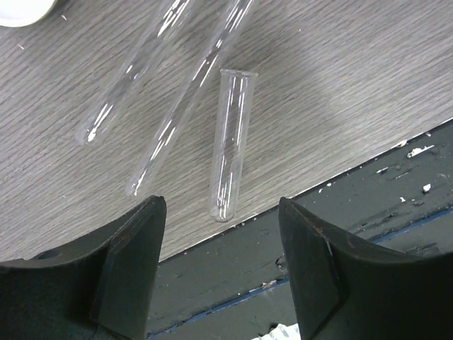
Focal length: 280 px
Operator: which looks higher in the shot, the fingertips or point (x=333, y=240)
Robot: the fingertips
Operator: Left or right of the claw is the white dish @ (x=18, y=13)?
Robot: left
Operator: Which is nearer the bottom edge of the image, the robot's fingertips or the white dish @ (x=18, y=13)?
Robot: the robot's fingertips
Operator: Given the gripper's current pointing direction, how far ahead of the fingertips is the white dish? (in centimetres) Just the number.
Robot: 7.7
